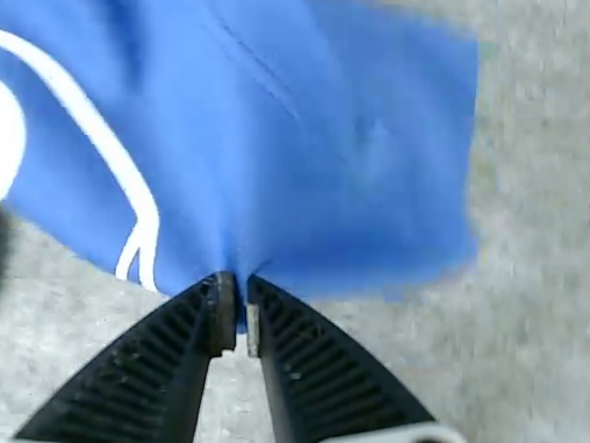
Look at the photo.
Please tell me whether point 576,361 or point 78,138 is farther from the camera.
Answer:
Point 576,361.
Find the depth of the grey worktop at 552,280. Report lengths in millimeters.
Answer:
About 248 mm.
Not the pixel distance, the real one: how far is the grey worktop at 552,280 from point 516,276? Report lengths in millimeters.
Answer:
About 17 mm.
